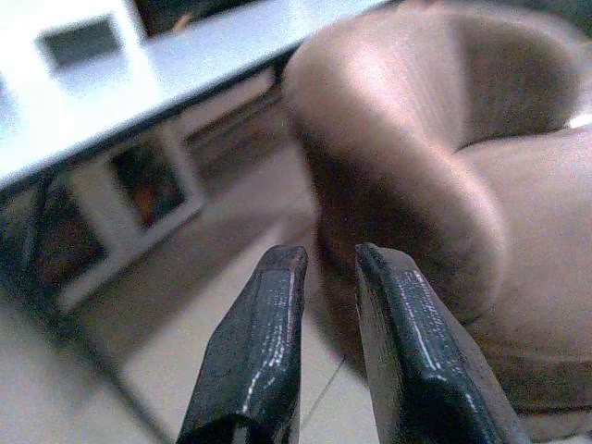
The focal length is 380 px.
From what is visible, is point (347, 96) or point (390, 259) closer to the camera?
point (390, 259)

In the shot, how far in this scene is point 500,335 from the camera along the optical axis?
56.4 centimetres

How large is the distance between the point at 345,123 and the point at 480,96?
1.922ft

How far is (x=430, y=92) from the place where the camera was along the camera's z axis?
839 millimetres

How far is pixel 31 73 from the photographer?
1.010 meters

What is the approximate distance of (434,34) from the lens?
0.877m

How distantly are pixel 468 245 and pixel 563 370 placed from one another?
10.29 inches

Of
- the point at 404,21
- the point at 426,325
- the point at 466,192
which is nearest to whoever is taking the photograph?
the point at 426,325

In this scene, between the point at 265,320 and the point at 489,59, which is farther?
the point at 489,59

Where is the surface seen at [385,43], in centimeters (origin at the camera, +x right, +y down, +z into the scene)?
(18.0, -37.0, 77.6)

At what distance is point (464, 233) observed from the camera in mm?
476

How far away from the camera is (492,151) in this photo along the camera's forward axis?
903 millimetres

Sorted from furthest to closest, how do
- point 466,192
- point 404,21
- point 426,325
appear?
point 404,21 > point 466,192 > point 426,325

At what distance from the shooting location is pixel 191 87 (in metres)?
0.613

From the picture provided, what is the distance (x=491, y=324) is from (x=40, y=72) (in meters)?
1.231

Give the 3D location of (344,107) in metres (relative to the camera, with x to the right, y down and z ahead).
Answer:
(0.065, -0.160, 0.525)

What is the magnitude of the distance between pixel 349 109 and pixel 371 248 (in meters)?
0.467

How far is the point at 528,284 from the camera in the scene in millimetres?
584

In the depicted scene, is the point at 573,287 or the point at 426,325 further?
the point at 573,287

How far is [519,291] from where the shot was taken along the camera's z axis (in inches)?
22.87

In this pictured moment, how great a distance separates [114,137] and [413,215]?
413 millimetres

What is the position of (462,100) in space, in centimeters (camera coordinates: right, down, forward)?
(40.0, -29.7, 91.2)

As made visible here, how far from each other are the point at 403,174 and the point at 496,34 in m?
0.652
